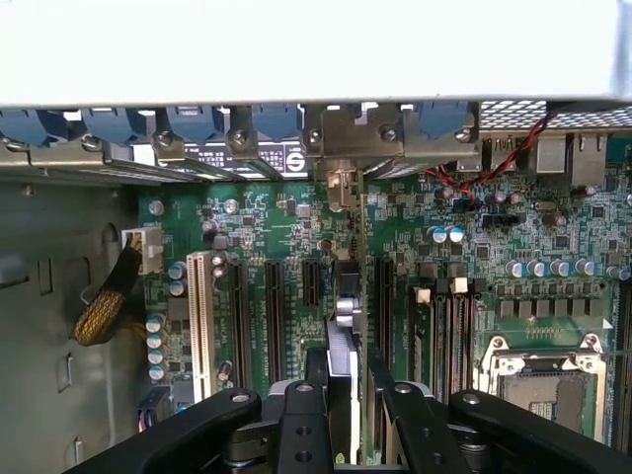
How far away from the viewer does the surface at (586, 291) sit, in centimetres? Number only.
22.2
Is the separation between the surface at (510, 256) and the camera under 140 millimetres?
No.
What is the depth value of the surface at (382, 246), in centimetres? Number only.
21.9
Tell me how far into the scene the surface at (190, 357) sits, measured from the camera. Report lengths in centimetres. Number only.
22.4
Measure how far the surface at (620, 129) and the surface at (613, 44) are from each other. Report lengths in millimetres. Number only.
152
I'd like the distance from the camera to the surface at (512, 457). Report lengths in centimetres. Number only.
8.9
